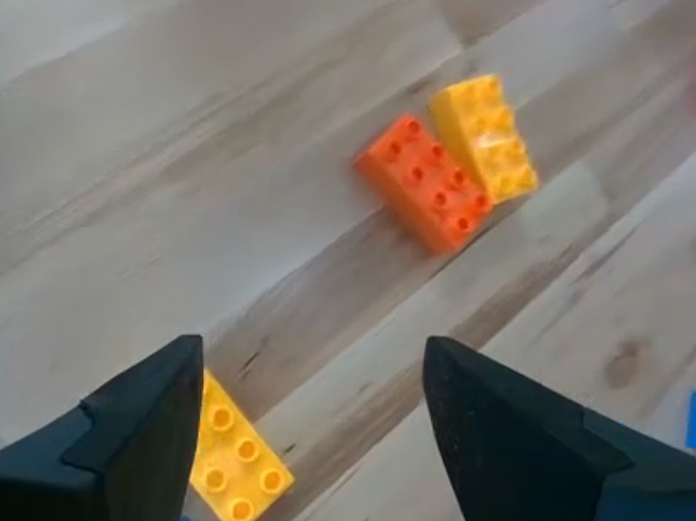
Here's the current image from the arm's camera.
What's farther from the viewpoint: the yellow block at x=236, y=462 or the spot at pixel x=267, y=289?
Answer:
the spot at pixel x=267, y=289
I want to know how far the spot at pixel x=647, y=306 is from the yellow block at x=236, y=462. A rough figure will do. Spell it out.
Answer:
ten inches
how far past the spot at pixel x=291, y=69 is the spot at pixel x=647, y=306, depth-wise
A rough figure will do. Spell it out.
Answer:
three inches
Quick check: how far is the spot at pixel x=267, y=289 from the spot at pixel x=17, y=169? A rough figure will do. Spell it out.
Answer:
five inches
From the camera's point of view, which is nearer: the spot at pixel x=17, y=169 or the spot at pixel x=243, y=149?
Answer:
the spot at pixel x=17, y=169
